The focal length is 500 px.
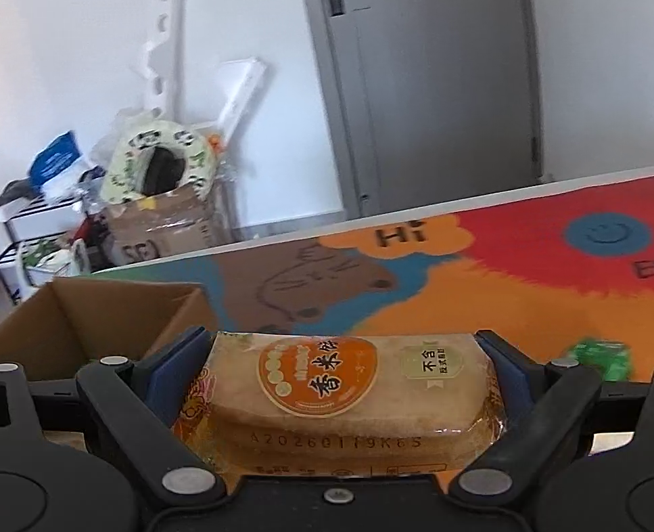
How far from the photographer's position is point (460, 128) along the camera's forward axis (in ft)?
6.361

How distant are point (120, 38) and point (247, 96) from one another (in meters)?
0.580

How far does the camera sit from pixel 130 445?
66 millimetres

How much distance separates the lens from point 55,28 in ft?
5.459

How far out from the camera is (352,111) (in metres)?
1.895

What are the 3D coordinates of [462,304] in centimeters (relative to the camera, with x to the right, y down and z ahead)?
(11.4, 3.3, 41.6)

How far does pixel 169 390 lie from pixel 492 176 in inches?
83.22

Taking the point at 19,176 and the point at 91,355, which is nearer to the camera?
the point at 91,355

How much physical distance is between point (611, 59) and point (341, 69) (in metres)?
0.990

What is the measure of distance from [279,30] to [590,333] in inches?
66.91

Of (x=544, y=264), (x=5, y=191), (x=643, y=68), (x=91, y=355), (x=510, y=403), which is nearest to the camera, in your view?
(x=510, y=403)

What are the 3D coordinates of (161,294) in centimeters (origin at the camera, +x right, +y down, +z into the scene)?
(-11.0, 2.1, 32.6)

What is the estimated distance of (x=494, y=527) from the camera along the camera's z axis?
51 millimetres

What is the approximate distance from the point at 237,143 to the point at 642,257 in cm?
173.3

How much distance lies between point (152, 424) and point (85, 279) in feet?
1.037

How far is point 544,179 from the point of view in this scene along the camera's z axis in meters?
1.998

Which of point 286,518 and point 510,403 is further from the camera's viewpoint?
point 510,403

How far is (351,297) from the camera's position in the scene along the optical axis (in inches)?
18.01

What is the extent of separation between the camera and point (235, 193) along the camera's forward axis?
2.042 meters

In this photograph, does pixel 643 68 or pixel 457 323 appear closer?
pixel 457 323

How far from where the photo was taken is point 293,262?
0.534 meters

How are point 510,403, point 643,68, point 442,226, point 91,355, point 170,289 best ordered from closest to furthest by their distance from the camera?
point 510,403, point 170,289, point 91,355, point 442,226, point 643,68

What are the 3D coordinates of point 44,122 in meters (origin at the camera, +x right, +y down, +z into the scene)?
(-1.213, -0.582, 1.862)
